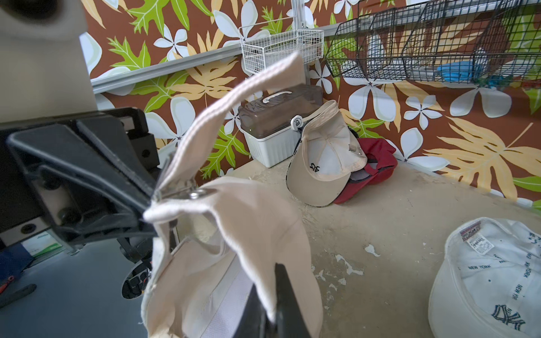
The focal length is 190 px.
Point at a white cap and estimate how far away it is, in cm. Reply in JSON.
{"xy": [329, 155], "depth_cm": 58.9}
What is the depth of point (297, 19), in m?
0.759
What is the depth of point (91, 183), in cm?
9.2
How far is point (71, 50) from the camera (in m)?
0.105
